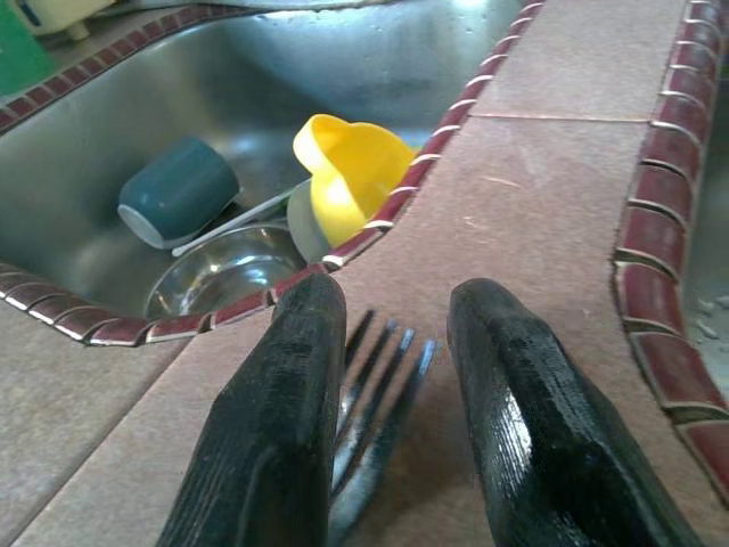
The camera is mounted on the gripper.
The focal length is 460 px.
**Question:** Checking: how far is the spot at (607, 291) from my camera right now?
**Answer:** It's 106 millimeters away.

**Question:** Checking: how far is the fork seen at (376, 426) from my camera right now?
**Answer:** It's 98 millimeters away.

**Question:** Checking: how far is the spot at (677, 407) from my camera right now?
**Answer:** It's 85 millimeters away.

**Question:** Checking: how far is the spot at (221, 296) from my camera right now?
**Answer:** It's 385 millimeters away.

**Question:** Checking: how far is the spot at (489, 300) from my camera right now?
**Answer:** It's 99 millimeters away.

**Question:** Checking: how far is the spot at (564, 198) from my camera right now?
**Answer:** It's 131 millimeters away.

